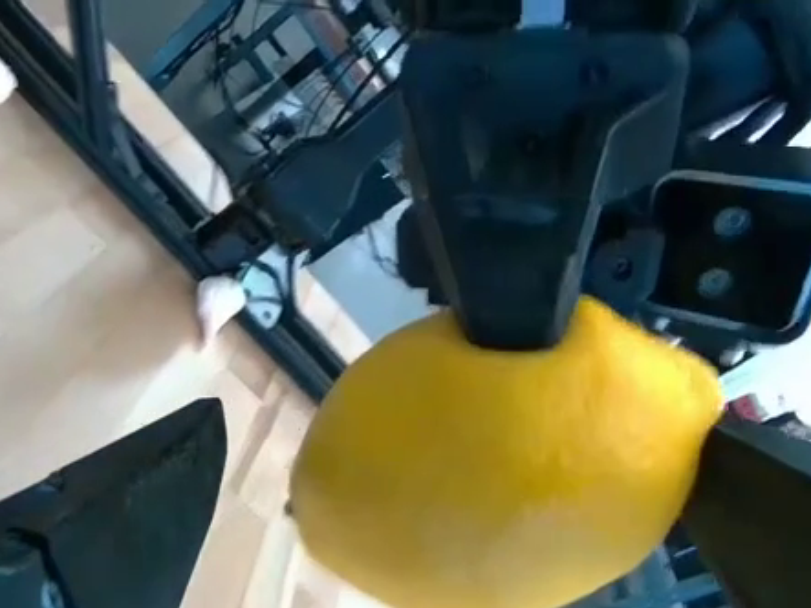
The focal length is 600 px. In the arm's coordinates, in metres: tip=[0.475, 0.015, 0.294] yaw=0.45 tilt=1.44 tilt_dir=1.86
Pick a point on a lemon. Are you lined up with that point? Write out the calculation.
Lemon: at (493, 469)
Where the gripper would land if lowered vertically: (432, 428)
Error right in the picture ≈ -0.003 m
Error up in the picture ≈ -0.021 m
Picture right, in the arm's axes = (cos(yaw), sin(yaw)) = (cos(0.45), sin(0.45)) = (0.900, 0.435)
Picture up, in the arm's axes = (-sin(yaw), cos(yaw)) = (-0.435, 0.900)
Move = error right × picture right + error up × picture up = -0.003 × (0.900, 0.435) + (-0.021) × (-0.435, 0.900) = (0.006, -0.020) m
Goal = tip + move = (0.475, 0.015) + (0.006, -0.020) = (0.481, -0.005) m
Distance to move = √(0.006² + (-0.020)²) = 0.021 m
Lined up (within 0.02 m)? 0.021 ≥ 0.02, so no
